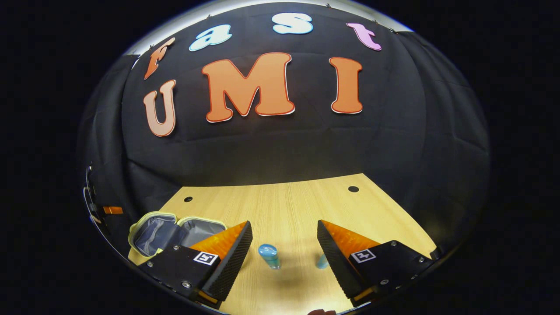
Input: I'd like to know the distance between point x=183, y=215 and point x=298, y=215. (Unit: cm)
Output: 52.8cm
Input: Measure how much further back point x=172, y=108 is relative to point x=243, y=253. (Unit: cm)
Output: 35.2cm
Input: the camera and point x=221, y=151 less than 100cm apart? Answer yes or no.
Output: yes
Input: Is point x=166, y=184 less than 30cm out from the lens? Answer yes or no.
Output: no
Input: Say the depth of point x=183, y=215. (Unit: cm)
Output: 49.8cm
